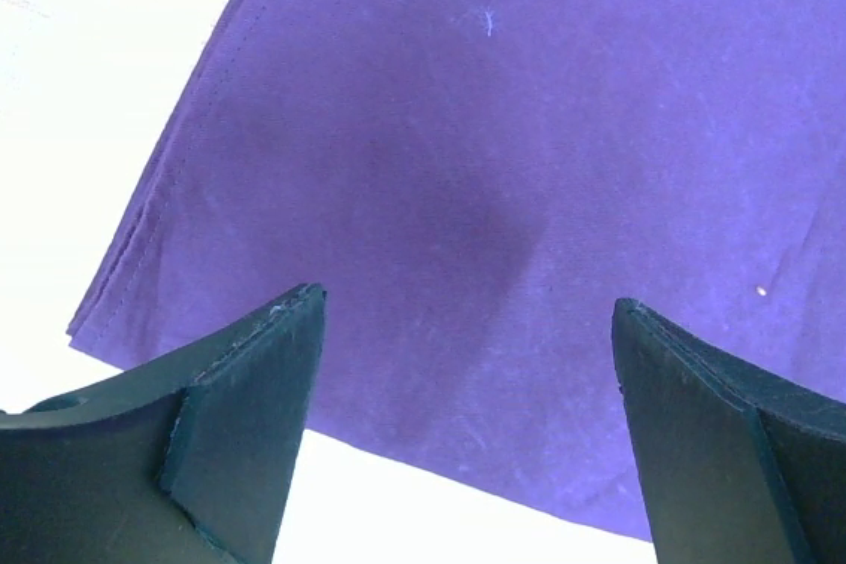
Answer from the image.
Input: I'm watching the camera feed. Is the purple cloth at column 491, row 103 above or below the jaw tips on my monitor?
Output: above
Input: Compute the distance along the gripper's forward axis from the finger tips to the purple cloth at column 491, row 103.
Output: 76 millimeters
